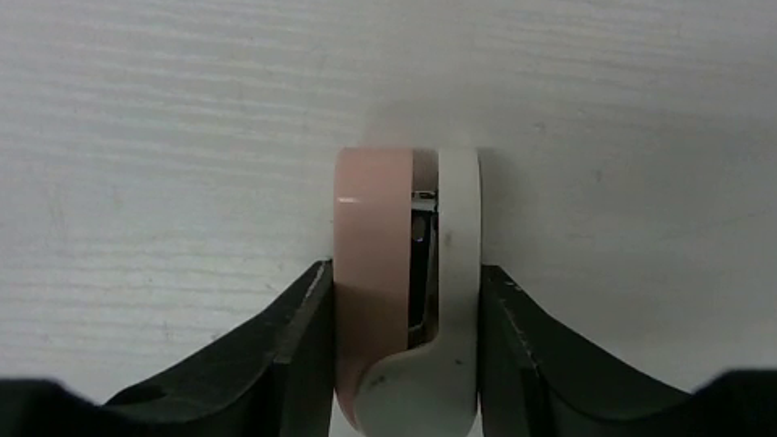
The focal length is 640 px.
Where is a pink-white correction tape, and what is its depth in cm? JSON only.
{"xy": [405, 271], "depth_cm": 12.6}
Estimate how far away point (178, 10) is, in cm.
13.7
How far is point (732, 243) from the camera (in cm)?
14.9
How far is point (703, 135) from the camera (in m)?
0.142
